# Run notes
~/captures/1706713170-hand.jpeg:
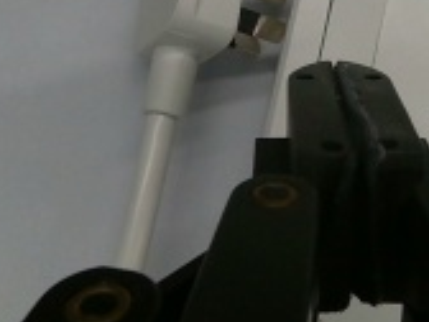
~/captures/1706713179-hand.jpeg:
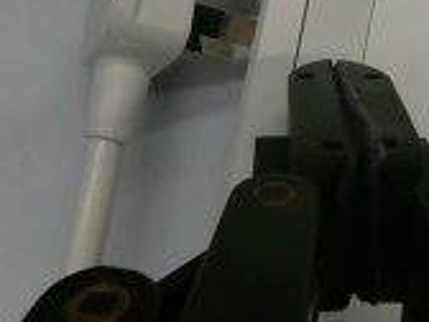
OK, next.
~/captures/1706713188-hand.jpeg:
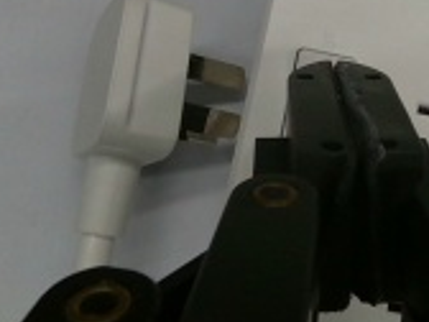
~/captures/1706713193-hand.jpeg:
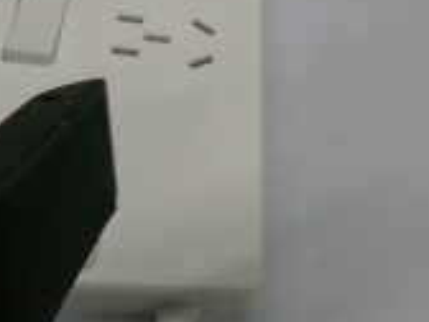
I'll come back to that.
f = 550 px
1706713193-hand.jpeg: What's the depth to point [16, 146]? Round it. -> ~8 centimetres
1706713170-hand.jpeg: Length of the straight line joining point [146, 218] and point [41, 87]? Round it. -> ~6 centimetres
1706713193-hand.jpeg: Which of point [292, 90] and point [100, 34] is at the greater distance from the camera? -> point [292, 90]
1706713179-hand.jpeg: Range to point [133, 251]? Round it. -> ~14 centimetres
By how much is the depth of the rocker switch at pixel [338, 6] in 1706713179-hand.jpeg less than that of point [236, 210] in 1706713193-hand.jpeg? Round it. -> 4 centimetres
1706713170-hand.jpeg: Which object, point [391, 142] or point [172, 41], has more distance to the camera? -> point [172, 41]
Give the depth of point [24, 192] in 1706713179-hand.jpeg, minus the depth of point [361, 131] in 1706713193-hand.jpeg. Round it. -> -6 centimetres
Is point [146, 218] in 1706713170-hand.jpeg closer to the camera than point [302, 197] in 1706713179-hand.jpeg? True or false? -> false
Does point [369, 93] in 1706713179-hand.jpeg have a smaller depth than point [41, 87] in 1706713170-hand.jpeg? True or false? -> true
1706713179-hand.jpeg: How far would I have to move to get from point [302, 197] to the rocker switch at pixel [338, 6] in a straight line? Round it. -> ~6 centimetres
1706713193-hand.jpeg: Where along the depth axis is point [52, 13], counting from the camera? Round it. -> ~18 centimetres
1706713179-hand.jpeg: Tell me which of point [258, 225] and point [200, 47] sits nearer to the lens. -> point [258, 225]
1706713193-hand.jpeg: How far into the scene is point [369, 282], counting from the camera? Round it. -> ~18 centimetres
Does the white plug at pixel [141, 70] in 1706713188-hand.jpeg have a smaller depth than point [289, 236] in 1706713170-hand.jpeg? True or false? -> false
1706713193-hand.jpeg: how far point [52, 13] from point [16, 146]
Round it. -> ~11 centimetres
